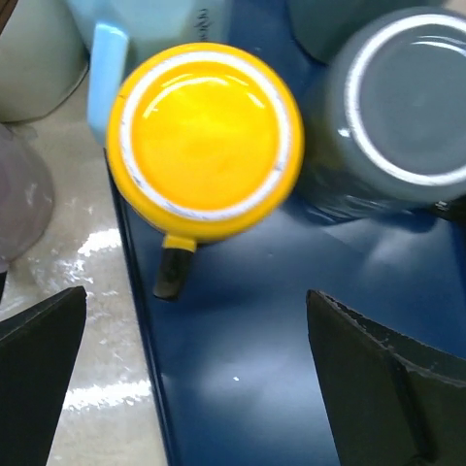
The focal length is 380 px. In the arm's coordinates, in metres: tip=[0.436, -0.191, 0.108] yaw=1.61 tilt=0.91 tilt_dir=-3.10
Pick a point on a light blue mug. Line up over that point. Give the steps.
Light blue mug: at (124, 31)
Spot straight below the gripper: (199, 285)
Error right in the image ≈ -0.029 m
Error up in the image ≈ 0.108 m
Image right, in the arm's axes = (cos(yaw), sin(yaw)) = (cos(1.61), sin(1.61)) = (-0.039, 0.999)
Image up, in the arm's axes = (-sin(yaw), cos(yaw)) = (-0.999, -0.039)
Move = error right * image right + error up * image up = -0.029 * (-0.039, 0.999) + 0.108 * (-0.999, -0.039) = (-0.107, -0.033) m
New position = tip + move = (0.436, -0.191) + (-0.107, -0.033) = (0.329, -0.224) m
Length of the move = sqrt((-0.107)^2 + (-0.033)^2) = 0.112 m
Lined up to begin with (within 0.02 m)? 0.112 >= 0.02, so no
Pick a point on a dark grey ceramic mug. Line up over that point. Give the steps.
Dark grey ceramic mug: at (322, 23)
Spot straight below the gripper: (199, 285)
Error right in the image ≈ 0.069 m
Error up in the image ≈ 0.149 m
Image right, in the arm's axes = (cos(yaw), sin(yaw)) = (cos(1.61), sin(1.61)) = (-0.039, 0.999)
Image up, in the arm's axes = (-sin(yaw), cos(yaw)) = (-0.999, -0.039)
Move = error right * image right + error up * image up = 0.069 * (-0.039, 0.999) + 0.149 * (-0.999, -0.039) = (-0.152, 0.063) m
New position = tip + move = (0.436, -0.191) + (-0.152, 0.063) = (0.284, -0.128) m
Length of the move = sqrt((-0.152)^2 + 0.063^2) = 0.165 m
Lined up to begin with (within 0.02 m)? 0.165 >= 0.02, so no
